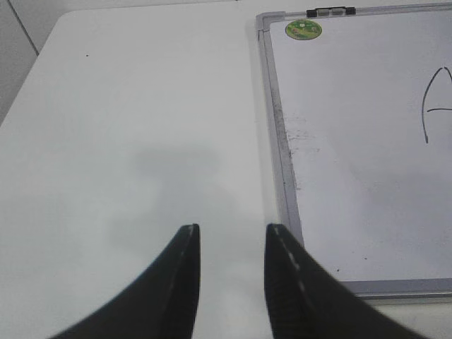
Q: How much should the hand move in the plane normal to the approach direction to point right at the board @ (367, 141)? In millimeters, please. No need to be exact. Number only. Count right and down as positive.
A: (156, 49)
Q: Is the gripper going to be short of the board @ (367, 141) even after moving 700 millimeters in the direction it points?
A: Nope.
